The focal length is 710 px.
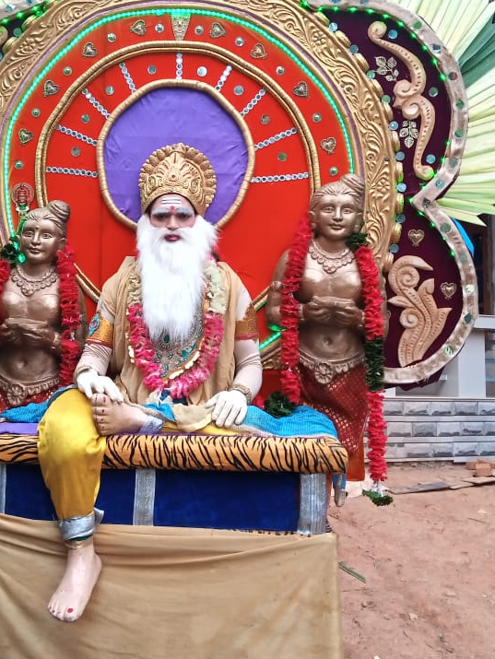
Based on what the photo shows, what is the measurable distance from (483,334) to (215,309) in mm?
4841

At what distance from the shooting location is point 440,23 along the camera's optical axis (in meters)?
3.01

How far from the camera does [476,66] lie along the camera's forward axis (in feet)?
10.0

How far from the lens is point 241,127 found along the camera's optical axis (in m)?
3.15

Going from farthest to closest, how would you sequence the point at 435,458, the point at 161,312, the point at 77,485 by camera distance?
the point at 435,458 > the point at 161,312 > the point at 77,485

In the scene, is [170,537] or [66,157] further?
[66,157]

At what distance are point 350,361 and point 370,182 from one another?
0.79 m

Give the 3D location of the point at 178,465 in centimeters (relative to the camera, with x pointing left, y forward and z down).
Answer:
(23, 240, 45)

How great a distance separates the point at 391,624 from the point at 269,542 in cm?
212

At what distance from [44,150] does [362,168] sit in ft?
4.66

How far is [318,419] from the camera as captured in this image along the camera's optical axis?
282 centimetres

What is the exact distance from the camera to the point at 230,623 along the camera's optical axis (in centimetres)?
243

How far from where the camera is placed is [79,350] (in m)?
2.95

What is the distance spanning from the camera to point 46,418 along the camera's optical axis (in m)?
2.36

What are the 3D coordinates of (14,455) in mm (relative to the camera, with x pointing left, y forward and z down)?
(796, 2399, 430)

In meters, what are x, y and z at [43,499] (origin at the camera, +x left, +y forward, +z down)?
(0.71, 2.47, 0.59)

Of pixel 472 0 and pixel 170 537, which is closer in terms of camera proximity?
pixel 170 537

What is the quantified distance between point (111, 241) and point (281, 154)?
34.1 inches

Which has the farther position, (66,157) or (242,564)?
(66,157)

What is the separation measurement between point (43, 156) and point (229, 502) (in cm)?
172

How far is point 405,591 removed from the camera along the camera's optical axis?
176 inches

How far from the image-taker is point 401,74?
3056 mm

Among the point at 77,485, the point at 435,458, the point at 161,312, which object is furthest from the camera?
the point at 435,458
